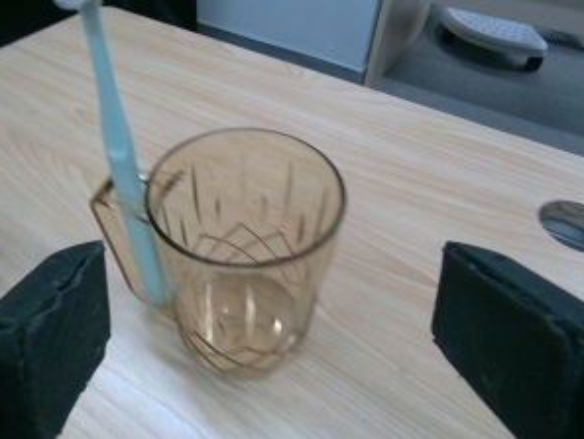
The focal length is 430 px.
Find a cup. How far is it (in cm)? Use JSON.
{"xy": [246, 193], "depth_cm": 21.7}
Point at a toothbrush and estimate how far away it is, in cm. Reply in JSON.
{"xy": [118, 144], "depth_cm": 17.3}
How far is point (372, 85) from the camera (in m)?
1.58
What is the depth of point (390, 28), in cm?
146.2
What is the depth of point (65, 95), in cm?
40.4
